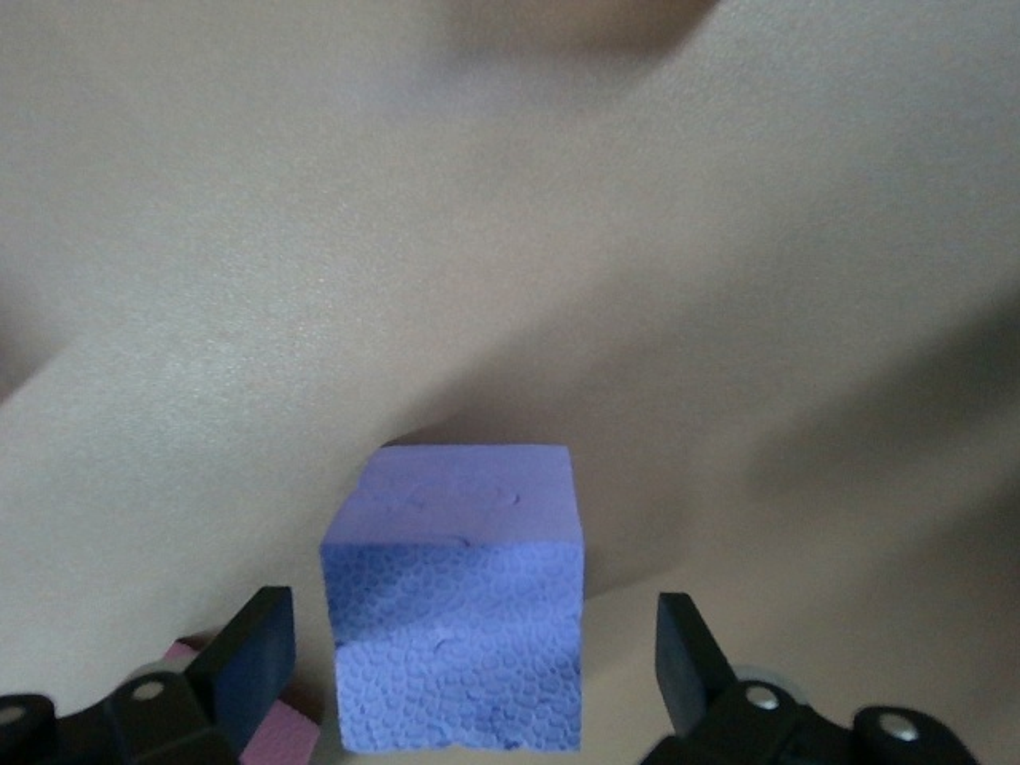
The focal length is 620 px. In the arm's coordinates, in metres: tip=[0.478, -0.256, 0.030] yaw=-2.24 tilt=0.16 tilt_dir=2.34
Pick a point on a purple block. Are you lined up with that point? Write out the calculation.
Purple block: at (455, 623)
Spot straight below the gripper: (476, 622)
Offset right in the image ≈ -0.003 m
Offset up in the image ≈ 0.015 m
Image right, in the arm's axes = (cos(yaw), sin(yaw)) = (cos(-2.24), sin(-2.24)) = (-0.620, -0.784)
Image up, in the arm's axes = (-sin(yaw), cos(yaw)) = (0.784, -0.620)
Move = offset right × image right + offset up × image up = -0.003 × (-0.620, -0.784) + 0.015 × (0.784, -0.620) = (0.014, -0.007) m
Goal = tip + move = (0.478, -0.256) + (0.014, -0.007) = (0.492, -0.263) m
Length of the move = √(0.014² + (-0.007)²) = 0.016 m
Lined up (within 0.02 m)? 0.016 < 0.02, so yes
